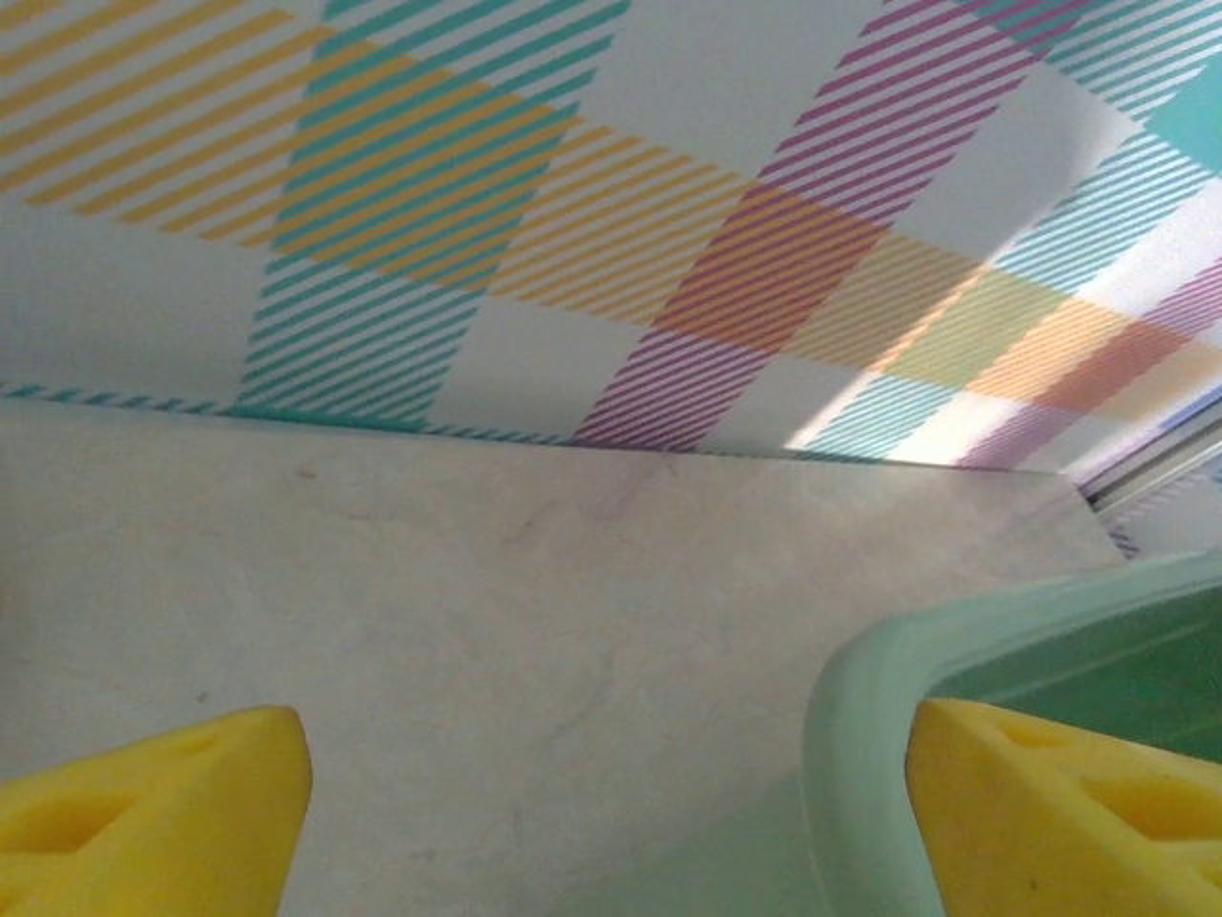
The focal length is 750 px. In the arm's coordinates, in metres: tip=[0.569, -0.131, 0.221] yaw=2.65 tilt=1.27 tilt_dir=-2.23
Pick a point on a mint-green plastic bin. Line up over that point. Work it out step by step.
Mint-green plastic bin: at (1079, 640)
Going straight down, the gripper lands: below the picture
Error right in the picture ≈ 0.135 m
Error up in the picture ≈ 0.054 m
Picture right, in the arm's axes = (cos(yaw), sin(yaw)) = (cos(2.65), sin(2.65)) = (-0.882, 0.472)
Picture up, in the arm's axes = (-sin(yaw), cos(yaw)) = (-0.472, -0.882)
Move = error right × picture right + error up × picture up = 0.135 × (-0.882, 0.472) + 0.054 × (-0.472, -0.882) = (-0.145, 0.016) m
Target = tip + move = (0.569, -0.131) + (-0.145, 0.016) = (0.424, -0.115) m
Distance to move = √((-0.145)² + 0.016²) = 0.146 m
Lined up already (within 0.02 m)? 0.146 ≥ 0.02, so no
